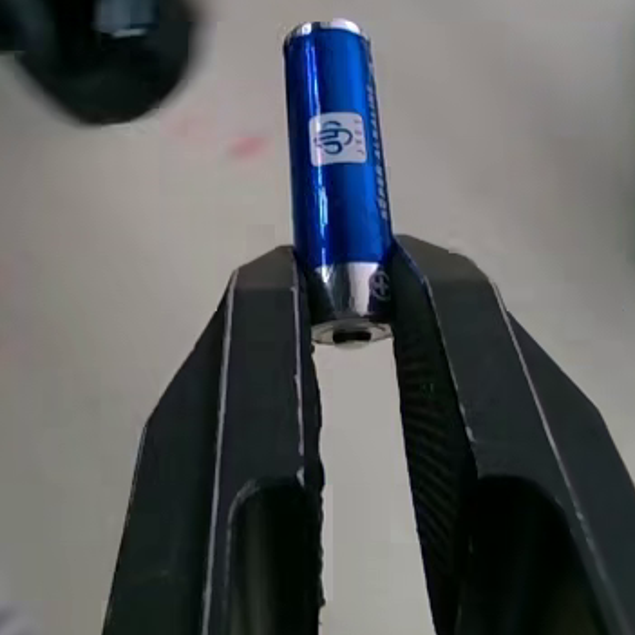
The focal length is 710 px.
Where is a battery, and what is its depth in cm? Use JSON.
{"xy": [341, 210], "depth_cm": 9.8}
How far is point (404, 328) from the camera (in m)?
0.086
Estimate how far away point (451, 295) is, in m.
0.078
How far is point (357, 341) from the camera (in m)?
0.098
